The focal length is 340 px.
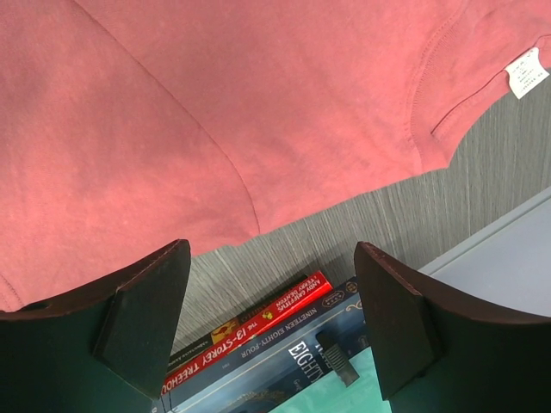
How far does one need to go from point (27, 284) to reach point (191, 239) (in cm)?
10.1

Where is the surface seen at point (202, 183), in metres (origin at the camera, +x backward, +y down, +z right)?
(-0.212, -0.014, -0.047)

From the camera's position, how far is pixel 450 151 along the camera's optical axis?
0.890ft

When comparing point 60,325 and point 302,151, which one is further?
point 302,151

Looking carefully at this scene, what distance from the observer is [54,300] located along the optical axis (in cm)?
7.9

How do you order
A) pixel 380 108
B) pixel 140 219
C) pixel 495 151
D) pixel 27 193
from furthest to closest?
pixel 495 151, pixel 380 108, pixel 140 219, pixel 27 193

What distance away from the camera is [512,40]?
245 mm

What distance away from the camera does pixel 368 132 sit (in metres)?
0.24

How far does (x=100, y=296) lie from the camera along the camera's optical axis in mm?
81

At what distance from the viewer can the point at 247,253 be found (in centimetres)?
25.7

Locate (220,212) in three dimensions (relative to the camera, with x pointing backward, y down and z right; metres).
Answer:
(-0.226, 0.004, -0.037)

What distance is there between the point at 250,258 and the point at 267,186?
0.06 meters

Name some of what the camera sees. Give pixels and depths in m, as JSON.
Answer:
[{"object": "tag", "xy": [525, 73], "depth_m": 0.253}]

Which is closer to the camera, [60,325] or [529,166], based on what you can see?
[60,325]

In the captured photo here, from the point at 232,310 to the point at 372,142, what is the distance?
0.17m

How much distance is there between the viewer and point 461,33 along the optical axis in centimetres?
22.7

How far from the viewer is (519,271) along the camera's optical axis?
1.383ft
